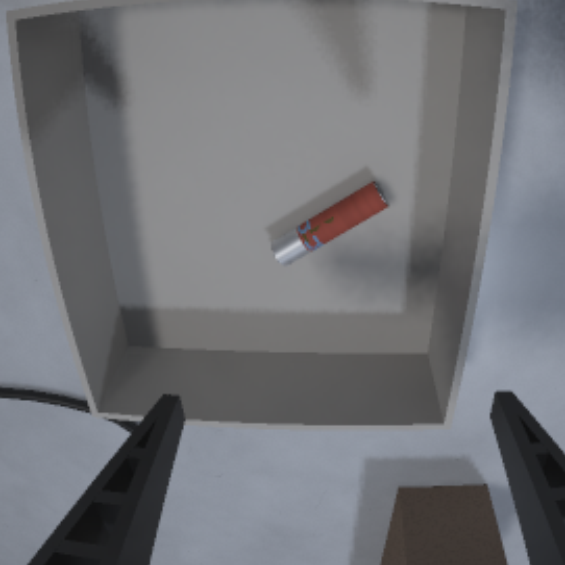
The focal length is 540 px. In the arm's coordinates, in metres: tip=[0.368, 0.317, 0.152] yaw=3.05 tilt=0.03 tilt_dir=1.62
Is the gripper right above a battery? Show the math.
Battery: pixel (330, 224)
Where the gripper would land: (334, 233)
Gap right in the picture: about -0.002 m
Gap up in the picture: about 0.009 m
Picture right, in the arm's axes = (cos(yaw), sin(yaw)) = (cos(3.05), sin(3.05)) = (-0.996, 0.091)
Picture up, in the arm's axes = (-sin(yaw), cos(yaw)) = (-0.091, -0.996)
Move = gap right * picture right + gap up * picture up = -0.002 * (-0.996, 0.091) + 0.009 * (-0.091, -0.996) = (0.001, -0.009) m
Goal = tip + move = (0.368, 0.317) + (0.001, -0.009) = (0.369, 0.308) m
Distance to move = sqrt(0.001^2 + (-0.009)^2) = 0.009 m
Lined up (within 0.02 m)? 0.009 < 0.02, so yes
